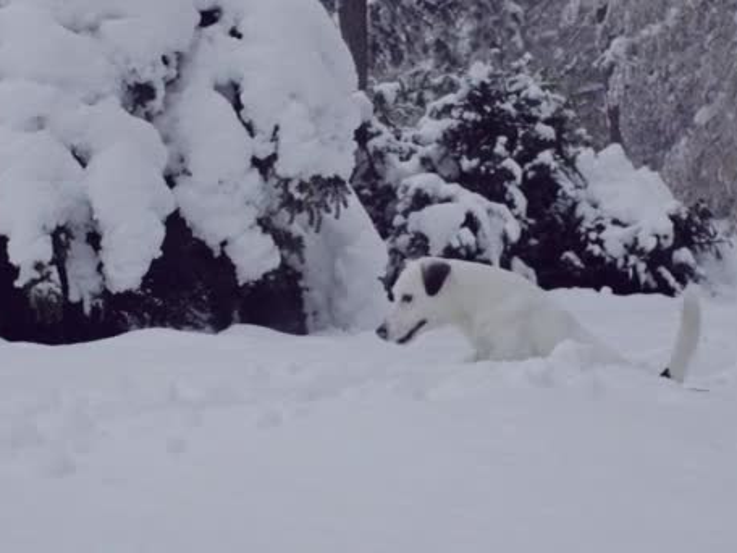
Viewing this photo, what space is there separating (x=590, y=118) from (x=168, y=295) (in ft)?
61.5

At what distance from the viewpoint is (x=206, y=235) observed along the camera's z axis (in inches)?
255

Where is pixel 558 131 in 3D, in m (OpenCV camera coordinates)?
(2.32, -1.77, 11.61)

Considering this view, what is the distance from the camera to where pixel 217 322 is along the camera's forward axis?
7057mm

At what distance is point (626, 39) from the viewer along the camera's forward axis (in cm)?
2594

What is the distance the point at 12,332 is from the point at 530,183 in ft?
21.8

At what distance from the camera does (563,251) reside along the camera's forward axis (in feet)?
37.2

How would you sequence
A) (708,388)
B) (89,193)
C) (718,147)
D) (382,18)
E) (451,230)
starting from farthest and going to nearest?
(718,147) > (382,18) > (451,230) > (89,193) > (708,388)

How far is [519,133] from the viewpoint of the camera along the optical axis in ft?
36.6

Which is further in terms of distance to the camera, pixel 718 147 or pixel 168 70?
pixel 718 147

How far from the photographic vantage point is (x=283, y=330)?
23.5ft

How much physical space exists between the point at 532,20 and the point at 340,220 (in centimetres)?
2503

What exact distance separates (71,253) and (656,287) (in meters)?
7.26

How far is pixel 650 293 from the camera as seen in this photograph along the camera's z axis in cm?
1103

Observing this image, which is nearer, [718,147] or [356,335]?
[356,335]

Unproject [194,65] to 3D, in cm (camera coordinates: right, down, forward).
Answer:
(-125, -152, 673)

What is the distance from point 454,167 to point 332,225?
412cm

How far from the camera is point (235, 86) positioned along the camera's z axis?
685cm

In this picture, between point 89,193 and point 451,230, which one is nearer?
point 89,193

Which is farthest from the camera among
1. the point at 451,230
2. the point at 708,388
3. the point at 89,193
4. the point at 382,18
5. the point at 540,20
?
the point at 540,20

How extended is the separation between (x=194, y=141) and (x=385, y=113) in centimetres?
500

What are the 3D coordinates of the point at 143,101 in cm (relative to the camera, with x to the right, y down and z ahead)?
(-159, -124, 655)

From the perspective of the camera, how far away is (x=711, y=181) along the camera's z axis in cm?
2002
